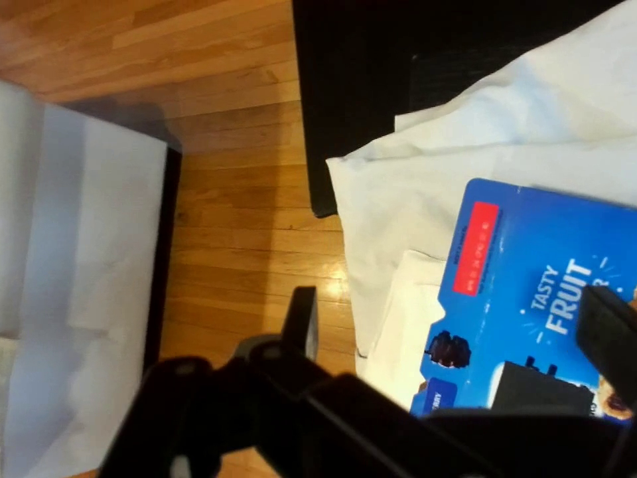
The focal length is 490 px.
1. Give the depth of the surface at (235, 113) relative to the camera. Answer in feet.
The camera is 5.3 feet from the surface at (235, 113).
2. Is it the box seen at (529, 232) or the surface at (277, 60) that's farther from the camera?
The surface at (277, 60).
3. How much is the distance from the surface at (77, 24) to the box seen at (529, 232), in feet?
It comes to 8.4 feet.
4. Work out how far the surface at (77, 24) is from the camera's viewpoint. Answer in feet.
Around 7.6 feet.
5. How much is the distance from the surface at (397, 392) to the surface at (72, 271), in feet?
Roughly 4.4 feet in a straight line.
